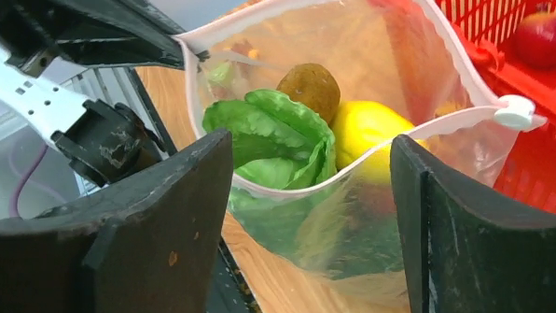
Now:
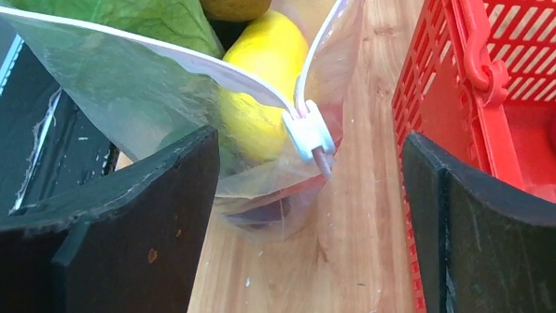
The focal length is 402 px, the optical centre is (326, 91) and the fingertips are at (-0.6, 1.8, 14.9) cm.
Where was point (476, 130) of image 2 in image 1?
[503, 86]
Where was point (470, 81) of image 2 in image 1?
[477, 63]
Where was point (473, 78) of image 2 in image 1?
[476, 60]
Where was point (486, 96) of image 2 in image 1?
[494, 64]
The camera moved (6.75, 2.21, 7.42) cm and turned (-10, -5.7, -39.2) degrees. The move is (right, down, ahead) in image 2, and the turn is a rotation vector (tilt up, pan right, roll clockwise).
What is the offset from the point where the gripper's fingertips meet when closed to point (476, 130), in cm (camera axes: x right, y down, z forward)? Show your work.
Match in image 1: (503, 86)
Lens distortion: small
Corrected for the turn = (503, 86) rotated by (10, 5.7, 39.2) degrees = (533, 151)
Parallax in x = 533 - 476 = 57 px
Pixels from centre = 533 - 326 = 207 px
Depth = (focal length * move right - pixels from centre * move ahead) / parallax = (402 * 6.75 - 207 * 7.42) / 57 = (2713.5 - 1535.94) / 57 = 1177.56 / 57 = 20.7 cm
Right of the camera = (x - centre x) * depth / focal length = (476 - 326) * 20.7 / 402 = 7.7 cm
Down from the camera = (y - centre y) * depth / focal length = (130 - 91) * 20.7 / 402 = 2.0 cm
Offset = (right, down, depth) - fingertips = (7.7, 2.0, 20.7) - (-0.6, 1.8, 14.9) = (8.3, 0.2, 5.8) cm
Between the fingers? no
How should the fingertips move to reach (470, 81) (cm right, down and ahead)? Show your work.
Match in image 1: (477, 63)
Lens distortion: small
Corrected for the turn = (477, 63) rotated by (10, 5.7, 39.2) degrees = (529, 116)
Parallax in x = 529 - 470 = 59 px
Pixels from centre = 529 - 326 = 203 px
Depth = (focal length * move right - pixels from centre * move ahead) / parallax = (402 * 6.75 - 203 * 7.42) / 59 = (2713.5 - 1506.26) / 59 = 1207.24 / 59 = 20.5 cm
Right of the camera = (x - centre x) * depth / focal length = (470 - 326) * 20.5 / 402 = 7.3 cm
Down from the camera = (y - centre y) * depth / focal length = (81 - 91) * 20.5 / 402 = -0.5 cm
Offset = (right, down, depth) - fingertips = (7.3, -0.5, 20.5) - (-0.6, 1.8, 14.9) = (7.9, -2.3, 5.6) cm
Between the fingers? no
